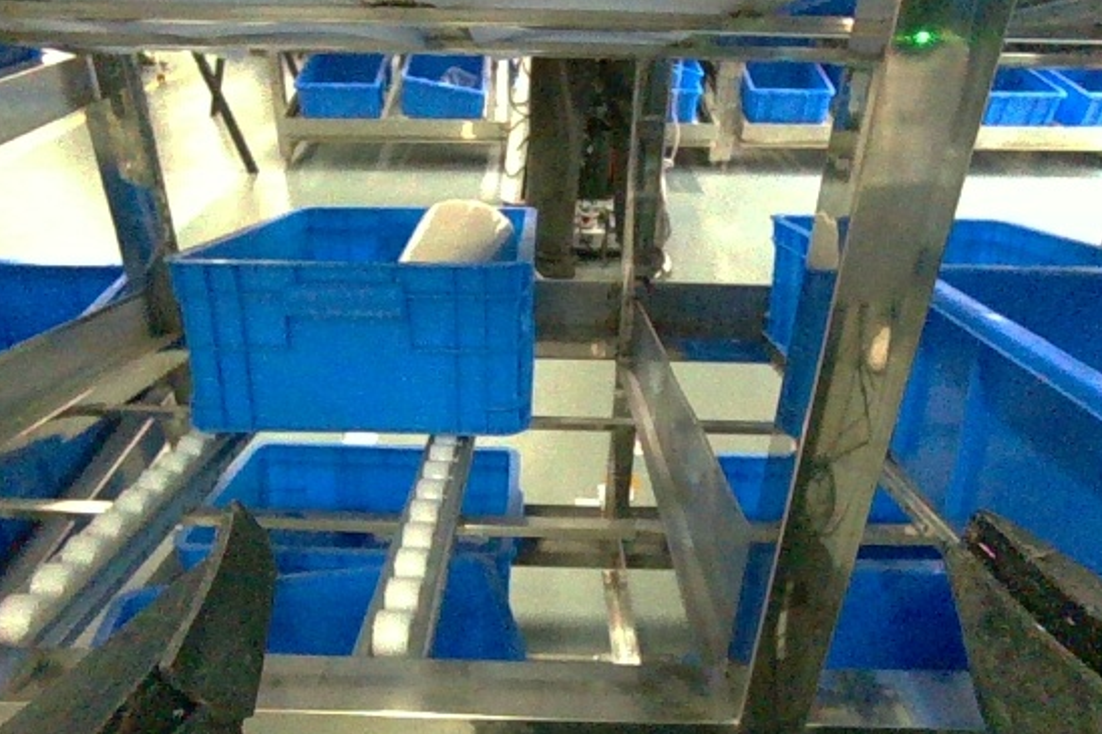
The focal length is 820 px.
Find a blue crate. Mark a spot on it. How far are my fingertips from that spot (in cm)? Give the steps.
Where the fingertips would meet: at (614, 554), depth ≈ 10.0 cm
Blue crate: at (356, 322), depth ≈ 70.6 cm
Forward = object depth − fingertip depth = 70.6 − 10.0 = 60.6 cm
Right of the fingertips ≈ -17.1 cm
Down from the fingertips ≈ -6.4 cm
Straight-line distance = √(forward² + right² + down²) = √(60.6² + (-17.1)² + (-6.4)²) = 63.3 cm
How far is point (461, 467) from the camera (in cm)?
72.4
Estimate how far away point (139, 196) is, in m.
1.017
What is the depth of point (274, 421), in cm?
74.4
